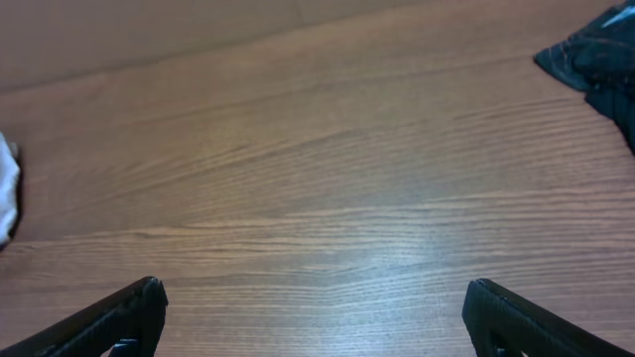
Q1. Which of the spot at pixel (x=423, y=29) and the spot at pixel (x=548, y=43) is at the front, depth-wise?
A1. spot at pixel (x=548, y=43)

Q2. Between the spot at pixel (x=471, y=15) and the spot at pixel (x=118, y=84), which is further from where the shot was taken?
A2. spot at pixel (x=118, y=84)

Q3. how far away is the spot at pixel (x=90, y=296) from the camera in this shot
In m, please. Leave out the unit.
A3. 0.421

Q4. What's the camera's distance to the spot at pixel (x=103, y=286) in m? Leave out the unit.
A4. 0.423

